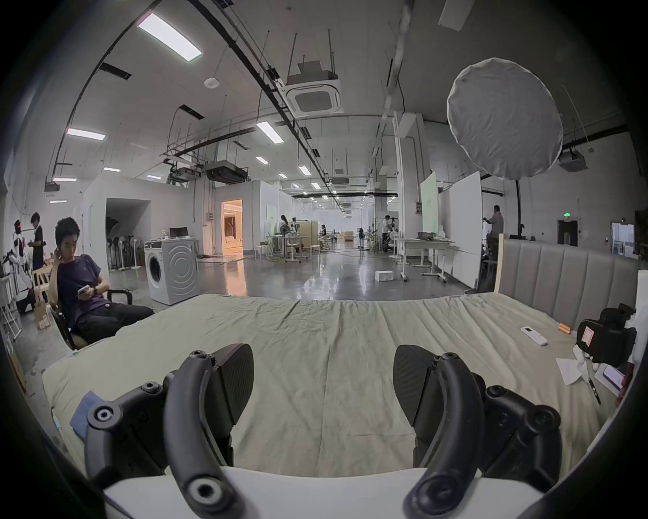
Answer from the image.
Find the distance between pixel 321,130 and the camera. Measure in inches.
241.2 inches.
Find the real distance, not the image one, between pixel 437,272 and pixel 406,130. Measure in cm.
346.1 centimetres.
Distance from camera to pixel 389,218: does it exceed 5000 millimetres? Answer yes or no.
Yes.
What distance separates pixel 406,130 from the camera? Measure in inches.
147.9 inches.
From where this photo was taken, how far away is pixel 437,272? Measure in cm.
359.2 centimetres.
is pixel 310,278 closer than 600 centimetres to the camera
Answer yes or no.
Yes.
